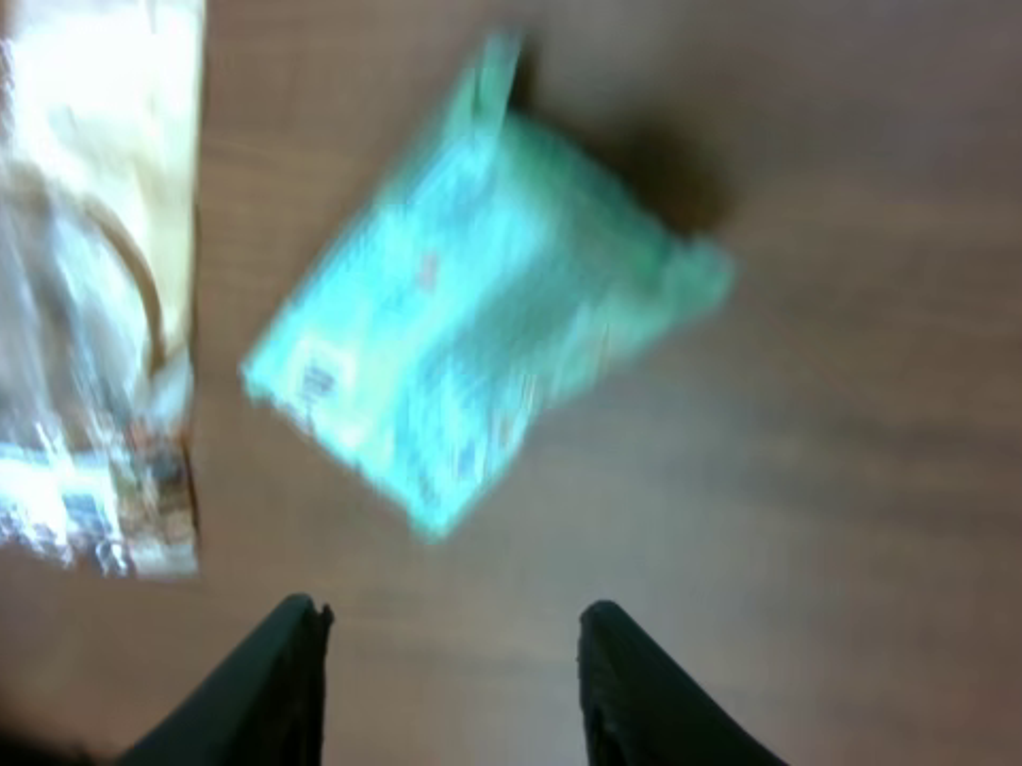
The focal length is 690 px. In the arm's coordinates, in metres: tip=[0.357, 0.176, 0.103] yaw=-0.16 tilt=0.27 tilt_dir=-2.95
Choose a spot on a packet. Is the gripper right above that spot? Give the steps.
Packet: pixel (501, 277)
Going straight down, the gripper lands at: (555, 365)
Gap right in the picture ≈ -0.014 m
Gap up in the picture ≈ 0.020 m
Picture right, in the arm's axes = (cos(yaw), sin(yaw)) = (cos(-0.16), sin(-0.16)) = (0.987, -0.159)
Picture up, in the arm's axes = (-sin(yaw), cos(yaw)) = (0.159, 0.987)
Move = gap right * picture right + gap up * picture up = -0.014 * (0.987, -0.159) + 0.020 * (0.159, 0.987) = (-0.011, 0.022) m
Target = tip + move = (0.357, 0.176) + (-0.011, 0.022) = (0.346, 0.198) m
Distance to move = sqrt((-0.011)^2 + 0.022^2) = 0.025 m
Lined up (within 0.02 m)? 0.025 >= 0.02, so no
